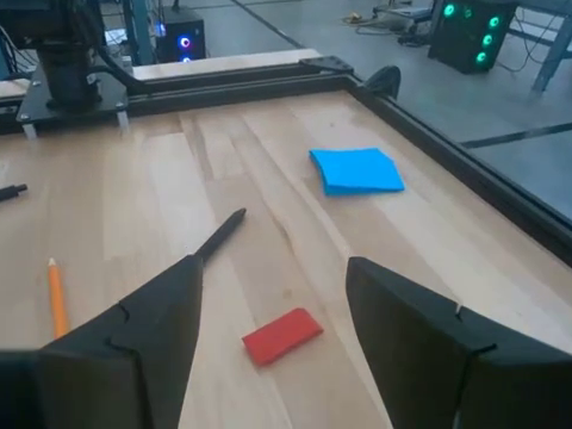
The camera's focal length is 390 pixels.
the red eraser long side: 4.8cm
